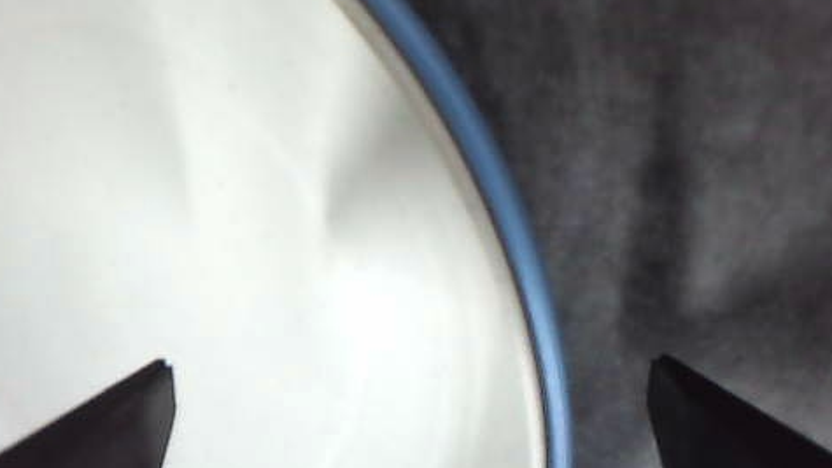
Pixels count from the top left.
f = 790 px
Is the white plate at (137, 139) within a radius of 6.5 inches around the gripper fingertips?
Yes.
